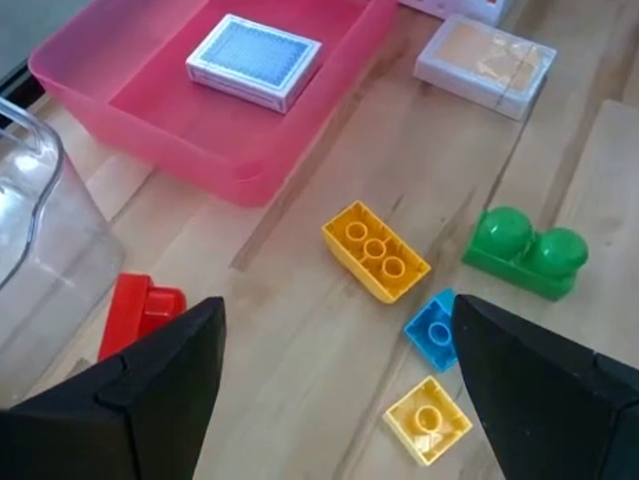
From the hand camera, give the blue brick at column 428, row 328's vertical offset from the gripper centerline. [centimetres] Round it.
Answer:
Estimate: 8 cm down.
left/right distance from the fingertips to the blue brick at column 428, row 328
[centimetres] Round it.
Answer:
Roughly 6 cm to the right for the blue brick at column 428, row 328.
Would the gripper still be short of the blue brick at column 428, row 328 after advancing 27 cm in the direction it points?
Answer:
no
